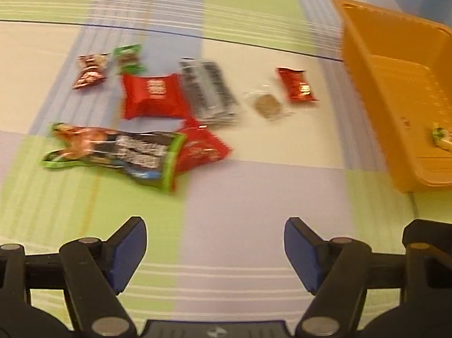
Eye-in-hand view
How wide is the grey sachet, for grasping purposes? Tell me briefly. Roughly 4.1cm.
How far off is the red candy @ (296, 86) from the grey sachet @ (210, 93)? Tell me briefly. They're about 9.9cm apart.
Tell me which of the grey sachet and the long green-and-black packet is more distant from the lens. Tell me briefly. That's the grey sachet.
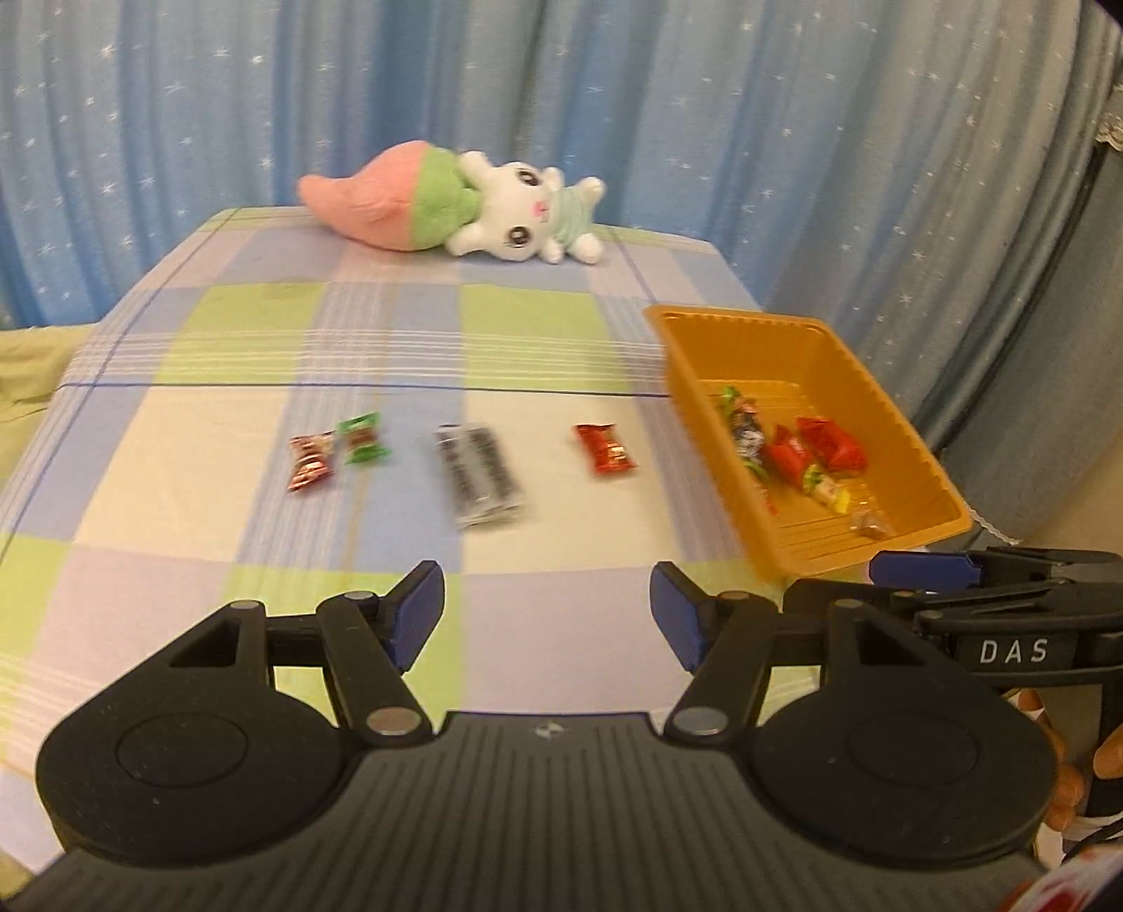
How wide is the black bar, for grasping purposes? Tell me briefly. Roughly 4.1cm.
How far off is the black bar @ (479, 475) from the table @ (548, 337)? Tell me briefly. They're about 20.9cm apart.
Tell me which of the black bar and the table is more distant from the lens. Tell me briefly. That's the table.
